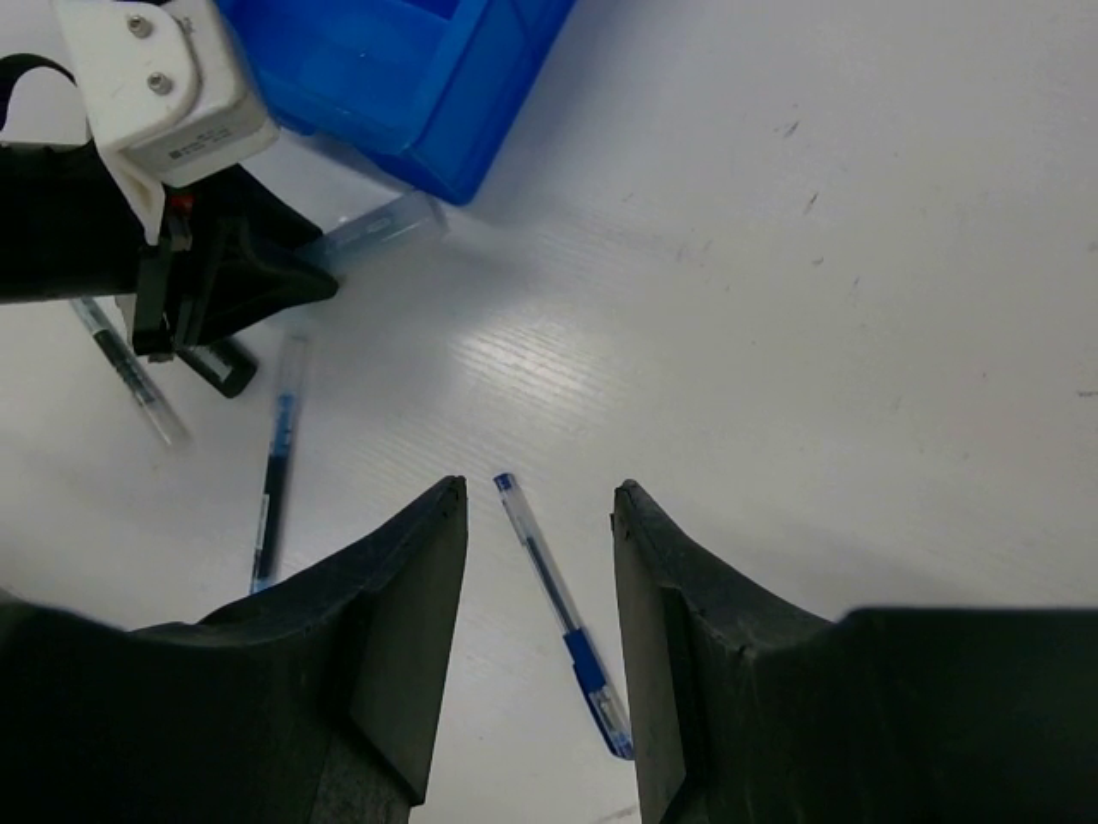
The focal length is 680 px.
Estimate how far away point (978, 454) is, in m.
0.300
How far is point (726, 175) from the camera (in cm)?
32.6
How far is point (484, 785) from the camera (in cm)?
33.8
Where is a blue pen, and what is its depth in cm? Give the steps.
Position in the image: (604, 704)
Opposite edges: (498, 476), (629, 759)
Apparent size = √((629 − 498)² + (759 − 476)²) = 312 px
Physical size ≈ 15.2 cm
Depth = focal length × physical size ÷ apparent size = 680 × 15.2 ÷ 312 = 33.1 cm
